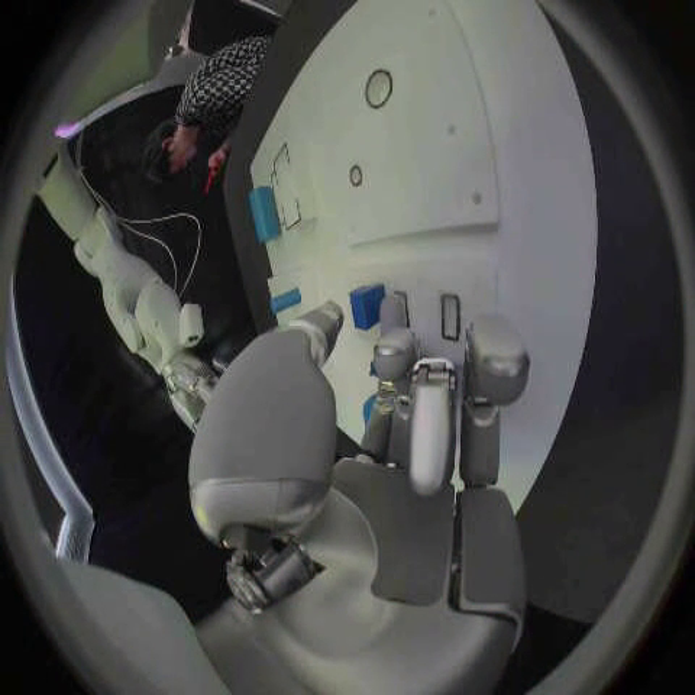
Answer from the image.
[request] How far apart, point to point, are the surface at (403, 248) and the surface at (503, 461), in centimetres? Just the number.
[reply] 14.6
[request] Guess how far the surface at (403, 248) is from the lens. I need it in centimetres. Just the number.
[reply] 12.0
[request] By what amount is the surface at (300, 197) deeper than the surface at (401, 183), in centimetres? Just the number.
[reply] 6.0
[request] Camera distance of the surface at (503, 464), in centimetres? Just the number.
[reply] 11.4
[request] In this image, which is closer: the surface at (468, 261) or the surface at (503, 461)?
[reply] surface at (468, 261)
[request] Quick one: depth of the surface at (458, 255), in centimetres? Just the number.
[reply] 9.4
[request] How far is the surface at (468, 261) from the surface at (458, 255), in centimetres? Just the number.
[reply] 0.6
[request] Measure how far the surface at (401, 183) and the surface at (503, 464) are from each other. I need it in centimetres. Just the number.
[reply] 17.4
